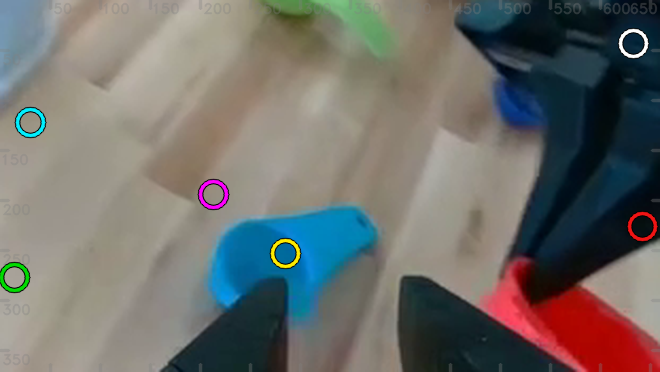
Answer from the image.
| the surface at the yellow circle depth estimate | 42 cm |
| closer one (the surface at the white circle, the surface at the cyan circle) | the surface at the white circle |
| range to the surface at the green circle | 37 cm |
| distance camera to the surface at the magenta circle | 45 cm |
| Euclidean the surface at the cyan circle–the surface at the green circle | 11 cm |
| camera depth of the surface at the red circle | 24 cm |
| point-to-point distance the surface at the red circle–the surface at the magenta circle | 28 cm |
